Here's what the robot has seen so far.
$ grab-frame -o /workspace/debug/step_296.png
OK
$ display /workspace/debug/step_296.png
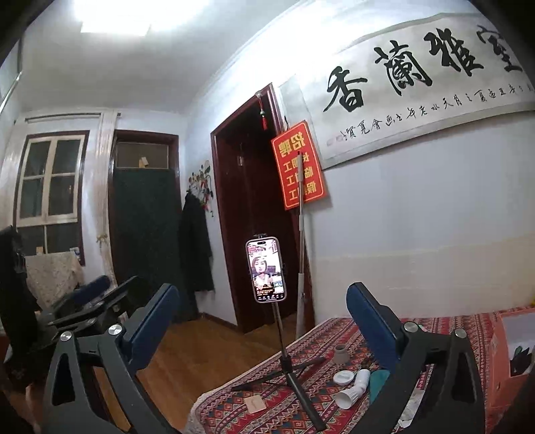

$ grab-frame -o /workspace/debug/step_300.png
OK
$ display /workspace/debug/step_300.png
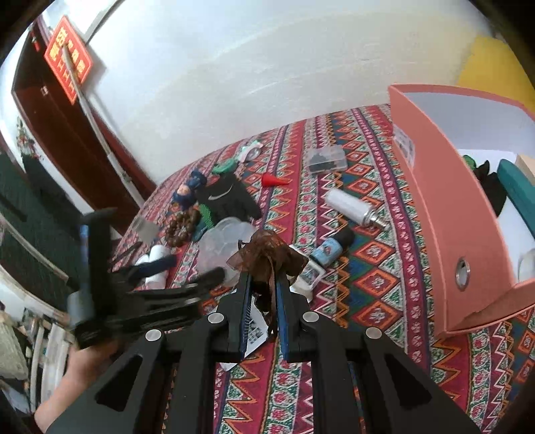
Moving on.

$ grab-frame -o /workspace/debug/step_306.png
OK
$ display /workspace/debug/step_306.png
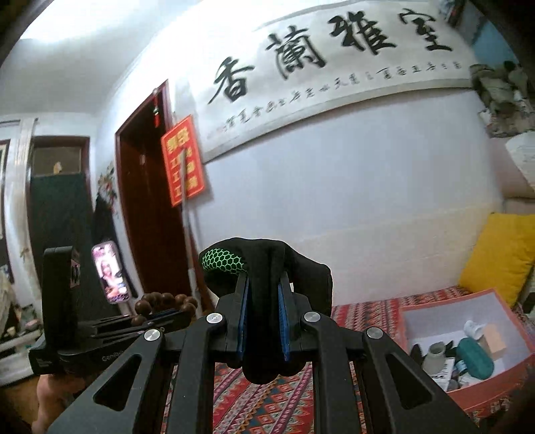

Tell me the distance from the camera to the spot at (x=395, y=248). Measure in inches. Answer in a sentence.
The distance from the camera to the spot at (x=395, y=248) is 29 inches.
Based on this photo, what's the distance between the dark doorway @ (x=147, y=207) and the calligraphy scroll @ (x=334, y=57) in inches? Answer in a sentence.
The 3D distance between the dark doorway @ (x=147, y=207) and the calligraphy scroll @ (x=334, y=57) comes to 75 inches.
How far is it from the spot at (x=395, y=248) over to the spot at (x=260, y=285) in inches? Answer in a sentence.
Going straight from the spot at (x=395, y=248) to the spot at (x=260, y=285) covers 33 inches.
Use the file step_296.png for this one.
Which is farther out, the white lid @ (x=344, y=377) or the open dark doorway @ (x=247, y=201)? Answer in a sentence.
Comparing the white lid @ (x=344, y=377) with the open dark doorway @ (x=247, y=201), the object at greater depth is the open dark doorway.
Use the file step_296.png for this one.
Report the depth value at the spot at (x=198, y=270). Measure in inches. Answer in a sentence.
Looking through the camera, the spot at (x=198, y=270) is about 87 inches away.
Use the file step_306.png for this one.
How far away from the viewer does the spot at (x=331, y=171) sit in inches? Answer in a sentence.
Looking through the camera, the spot at (x=331, y=171) is about 32 inches away.
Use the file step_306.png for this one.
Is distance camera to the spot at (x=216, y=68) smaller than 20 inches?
No.
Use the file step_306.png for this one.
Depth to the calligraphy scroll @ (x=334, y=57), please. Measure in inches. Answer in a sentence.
In camera coordinates, the calligraphy scroll @ (x=334, y=57) has a depth of 27 inches.
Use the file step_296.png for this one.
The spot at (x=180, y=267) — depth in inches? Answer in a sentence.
Along the camera's viewing axis, the spot at (x=180, y=267) is 92 inches out.
